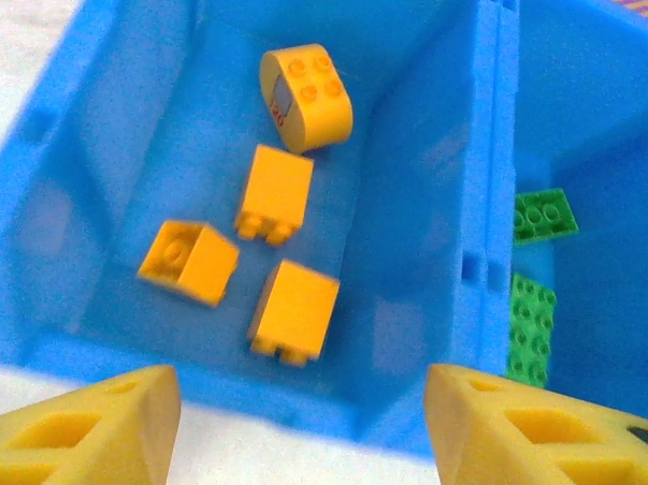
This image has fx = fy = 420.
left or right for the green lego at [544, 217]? right
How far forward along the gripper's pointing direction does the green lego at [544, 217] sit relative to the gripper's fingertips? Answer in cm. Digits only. 18.5
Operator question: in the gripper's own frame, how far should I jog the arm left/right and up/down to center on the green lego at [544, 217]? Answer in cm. 16.3 to the right; 4.3 down
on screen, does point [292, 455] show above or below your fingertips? below
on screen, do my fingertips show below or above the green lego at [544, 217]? below
